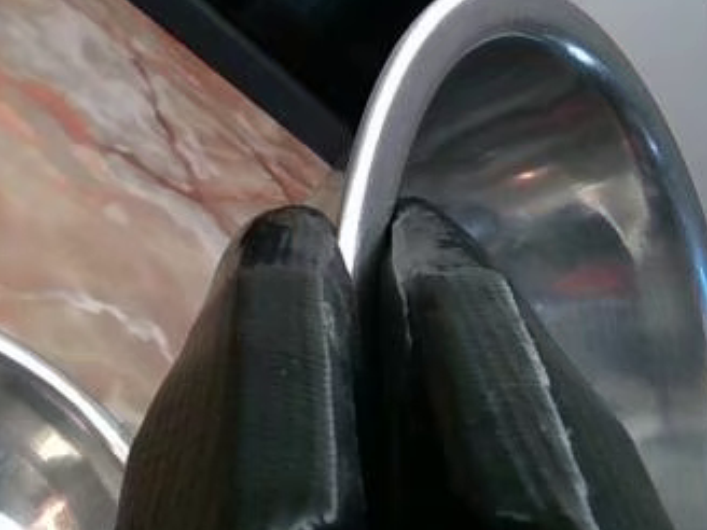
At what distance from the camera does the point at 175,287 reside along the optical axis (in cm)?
48.1

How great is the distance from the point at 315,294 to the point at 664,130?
5.01 inches

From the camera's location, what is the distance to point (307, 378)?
6.5 centimetres

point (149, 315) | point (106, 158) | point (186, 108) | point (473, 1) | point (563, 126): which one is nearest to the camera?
point (473, 1)

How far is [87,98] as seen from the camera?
58.0cm

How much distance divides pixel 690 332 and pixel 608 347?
1.7cm

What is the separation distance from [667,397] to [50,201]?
1.127 ft

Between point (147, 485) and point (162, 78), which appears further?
point (162, 78)

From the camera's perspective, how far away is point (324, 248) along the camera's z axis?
0.08 meters

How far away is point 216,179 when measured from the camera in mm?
651

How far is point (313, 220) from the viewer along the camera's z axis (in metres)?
0.09

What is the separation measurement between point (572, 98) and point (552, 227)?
3.0 cm

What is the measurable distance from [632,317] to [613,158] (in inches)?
1.41

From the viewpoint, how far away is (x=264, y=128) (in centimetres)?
85.5

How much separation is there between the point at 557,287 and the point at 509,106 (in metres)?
0.05

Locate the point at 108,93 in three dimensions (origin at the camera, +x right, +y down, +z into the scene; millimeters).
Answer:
(-177, -124, 614)

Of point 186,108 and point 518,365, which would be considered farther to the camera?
point 186,108

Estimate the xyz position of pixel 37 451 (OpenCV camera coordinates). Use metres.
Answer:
(-0.096, 0.057, 0.265)

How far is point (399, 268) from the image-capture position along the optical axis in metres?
0.08

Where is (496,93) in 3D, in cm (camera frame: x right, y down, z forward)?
(2.5, -3.0, 15.2)

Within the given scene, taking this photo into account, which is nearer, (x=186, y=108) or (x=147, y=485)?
(x=147, y=485)

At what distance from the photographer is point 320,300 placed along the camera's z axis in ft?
0.24

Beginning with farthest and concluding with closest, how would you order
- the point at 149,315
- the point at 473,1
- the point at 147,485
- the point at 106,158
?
the point at 106,158 > the point at 149,315 > the point at 473,1 > the point at 147,485
